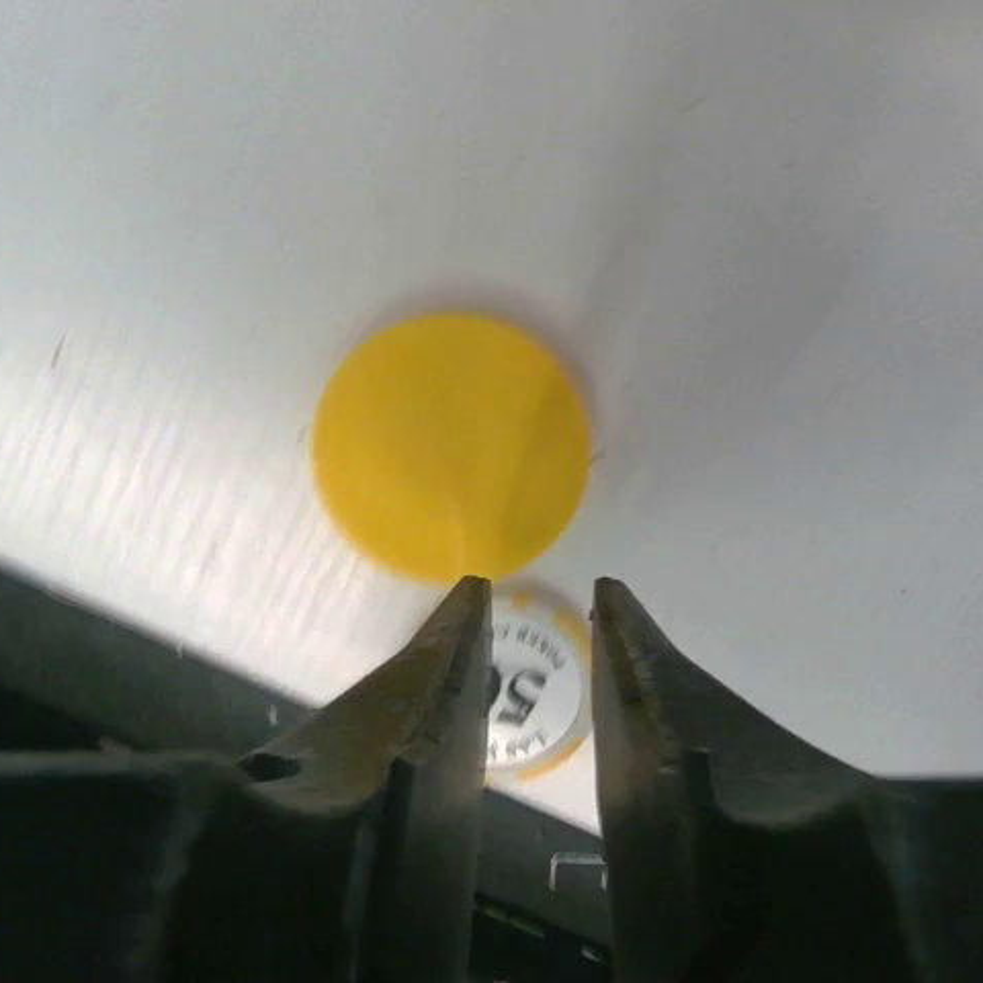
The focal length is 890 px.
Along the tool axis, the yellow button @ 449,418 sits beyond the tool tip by 2.8 centimeters.
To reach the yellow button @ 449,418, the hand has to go left.
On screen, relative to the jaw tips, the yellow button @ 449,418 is higher.
